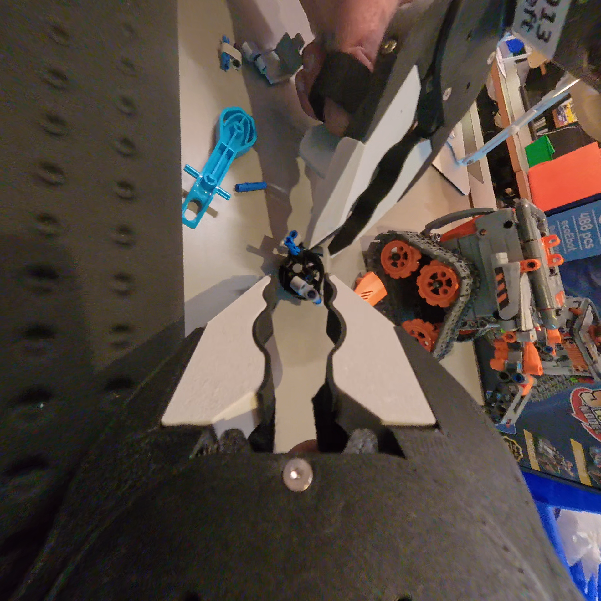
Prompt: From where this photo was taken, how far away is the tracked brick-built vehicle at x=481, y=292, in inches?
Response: Estimated at 8.2 in.

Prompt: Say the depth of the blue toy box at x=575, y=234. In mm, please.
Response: Close to 289 mm.

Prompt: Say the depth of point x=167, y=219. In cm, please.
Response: 12.5 cm, roughly.

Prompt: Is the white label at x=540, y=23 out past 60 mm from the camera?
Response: yep

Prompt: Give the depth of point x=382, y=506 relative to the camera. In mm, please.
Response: Looks like 45 mm.

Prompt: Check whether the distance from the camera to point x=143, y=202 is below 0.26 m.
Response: yep

